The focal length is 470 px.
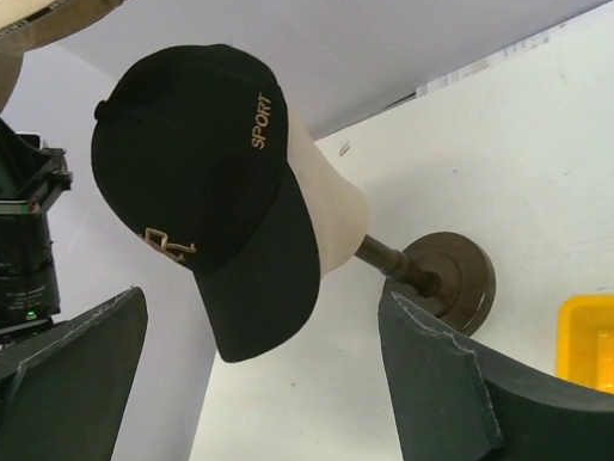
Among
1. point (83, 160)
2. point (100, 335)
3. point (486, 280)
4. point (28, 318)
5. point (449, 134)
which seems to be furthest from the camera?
point (83, 160)

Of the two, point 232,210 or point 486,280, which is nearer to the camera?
point 232,210

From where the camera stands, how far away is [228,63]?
358 millimetres

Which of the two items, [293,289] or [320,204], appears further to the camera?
[320,204]

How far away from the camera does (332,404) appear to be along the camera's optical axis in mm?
672

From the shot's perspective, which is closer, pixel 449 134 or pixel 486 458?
pixel 486 458

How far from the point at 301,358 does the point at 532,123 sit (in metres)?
0.48

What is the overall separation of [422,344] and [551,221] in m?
0.52

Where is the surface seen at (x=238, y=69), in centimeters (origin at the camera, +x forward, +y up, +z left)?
(35.8, 12.2, 5.3)

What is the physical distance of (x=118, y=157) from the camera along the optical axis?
33.3 centimetres

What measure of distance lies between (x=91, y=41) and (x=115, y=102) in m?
0.62

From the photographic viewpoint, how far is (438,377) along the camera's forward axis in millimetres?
96

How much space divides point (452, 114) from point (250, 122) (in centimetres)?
48.6

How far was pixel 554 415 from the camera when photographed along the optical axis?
0.06 metres

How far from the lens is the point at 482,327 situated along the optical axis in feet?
1.83

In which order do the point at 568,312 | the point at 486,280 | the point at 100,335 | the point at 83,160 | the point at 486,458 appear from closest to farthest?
the point at 486,458 → the point at 100,335 → the point at 568,312 → the point at 486,280 → the point at 83,160

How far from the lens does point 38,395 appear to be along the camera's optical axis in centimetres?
8.0

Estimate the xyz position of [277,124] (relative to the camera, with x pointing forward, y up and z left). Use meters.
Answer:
(0.354, 0.079, 0.022)

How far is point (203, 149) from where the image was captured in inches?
12.82

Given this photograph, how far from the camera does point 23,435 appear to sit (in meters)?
0.07

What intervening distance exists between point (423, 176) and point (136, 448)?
2.354 feet

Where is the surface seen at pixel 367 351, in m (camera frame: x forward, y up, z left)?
(0.667, -0.173, -0.086)

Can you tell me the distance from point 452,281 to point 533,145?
20.5 centimetres
